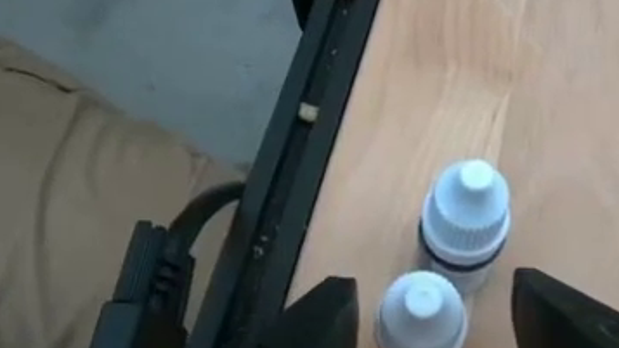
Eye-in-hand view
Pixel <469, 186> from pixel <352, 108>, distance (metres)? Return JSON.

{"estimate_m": 0.067}

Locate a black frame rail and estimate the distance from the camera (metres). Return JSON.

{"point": [319, 85], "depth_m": 0.167}

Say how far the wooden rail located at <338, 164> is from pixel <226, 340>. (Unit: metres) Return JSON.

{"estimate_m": null}

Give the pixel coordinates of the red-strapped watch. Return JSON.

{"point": null}

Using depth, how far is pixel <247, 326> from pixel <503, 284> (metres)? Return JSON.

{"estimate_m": 0.062}

